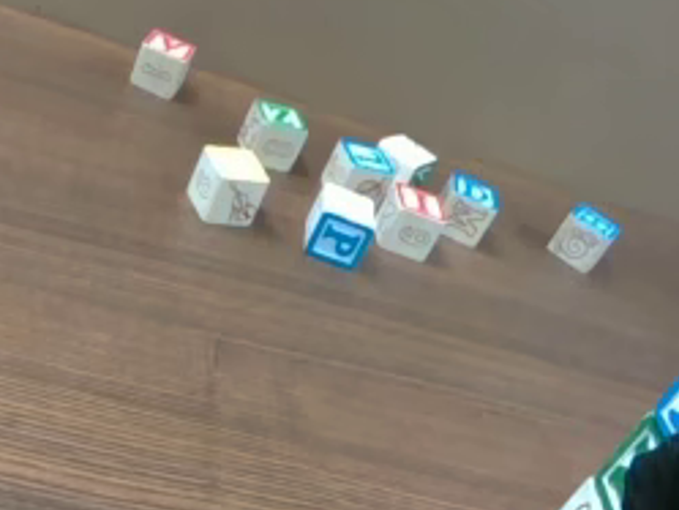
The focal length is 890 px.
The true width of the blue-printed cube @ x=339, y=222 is 37mm.
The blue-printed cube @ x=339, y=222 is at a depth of 469mm.
